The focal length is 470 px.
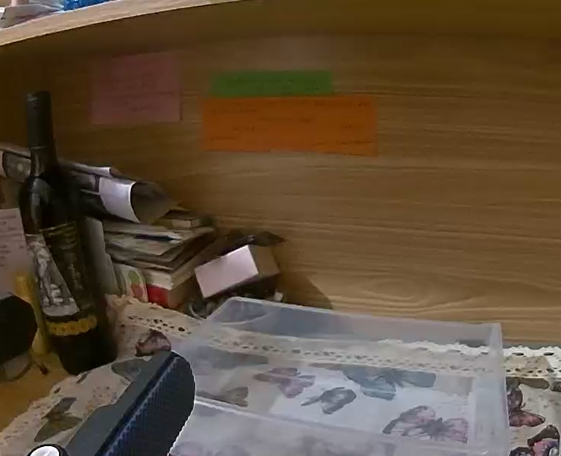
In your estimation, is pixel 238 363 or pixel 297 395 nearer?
pixel 297 395

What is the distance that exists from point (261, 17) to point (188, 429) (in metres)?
0.317

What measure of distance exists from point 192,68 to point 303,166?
0.178 meters

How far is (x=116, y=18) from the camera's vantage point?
0.305 m

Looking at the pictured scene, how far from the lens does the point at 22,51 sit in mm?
412

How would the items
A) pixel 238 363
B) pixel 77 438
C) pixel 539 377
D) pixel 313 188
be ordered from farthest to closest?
pixel 313 188 > pixel 238 363 > pixel 539 377 > pixel 77 438

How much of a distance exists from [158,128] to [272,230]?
19.3 centimetres

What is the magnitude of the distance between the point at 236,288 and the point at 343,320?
0.138 m

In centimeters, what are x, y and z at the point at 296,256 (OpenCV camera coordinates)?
(1.8, 3.3, 54.8)

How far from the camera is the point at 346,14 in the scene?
0.329 m

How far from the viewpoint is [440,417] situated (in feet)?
1.191

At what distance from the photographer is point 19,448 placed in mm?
333

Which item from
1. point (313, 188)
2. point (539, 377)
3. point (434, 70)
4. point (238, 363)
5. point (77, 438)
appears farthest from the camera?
point (313, 188)

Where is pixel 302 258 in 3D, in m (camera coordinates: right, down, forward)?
(0.025, 0.036, 0.546)

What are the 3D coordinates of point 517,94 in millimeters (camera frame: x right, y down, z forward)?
(231, -137, 410)

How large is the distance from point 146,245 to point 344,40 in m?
0.292

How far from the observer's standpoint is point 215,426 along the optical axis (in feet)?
1.007

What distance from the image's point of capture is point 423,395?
396 mm

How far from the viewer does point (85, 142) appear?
61.2 centimetres

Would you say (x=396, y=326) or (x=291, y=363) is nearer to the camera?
(x=396, y=326)

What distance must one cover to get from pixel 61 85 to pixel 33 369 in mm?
378

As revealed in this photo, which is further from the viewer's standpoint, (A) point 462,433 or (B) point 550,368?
(B) point 550,368

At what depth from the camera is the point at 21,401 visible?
417 millimetres
